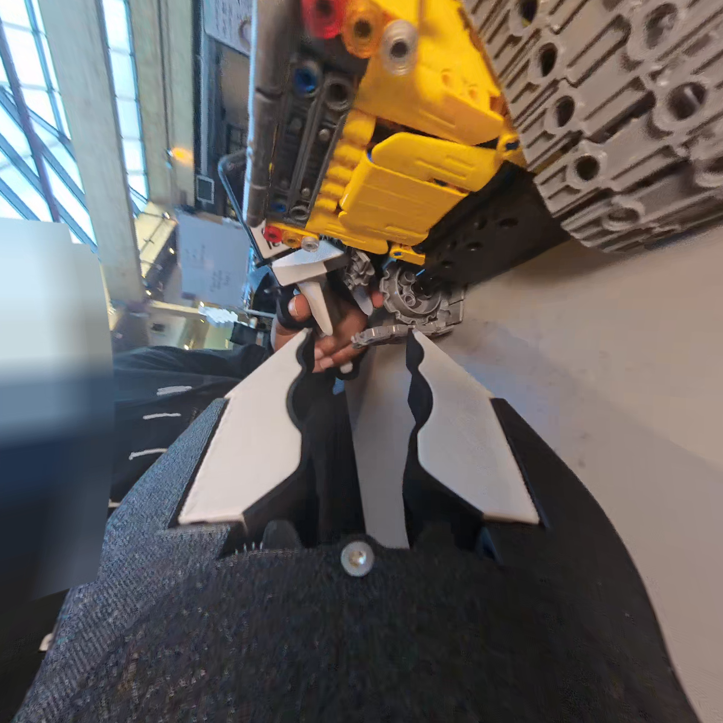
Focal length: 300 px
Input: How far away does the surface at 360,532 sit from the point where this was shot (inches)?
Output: The surface at 360,532 sits about 9.9 inches away.
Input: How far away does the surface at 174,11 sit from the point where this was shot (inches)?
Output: The surface at 174,11 sits about 161.1 inches away.
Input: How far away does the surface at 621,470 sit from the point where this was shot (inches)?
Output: The surface at 621,470 sits about 3.5 inches away.
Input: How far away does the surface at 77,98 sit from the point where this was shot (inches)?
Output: The surface at 77,98 sits about 132.5 inches away.
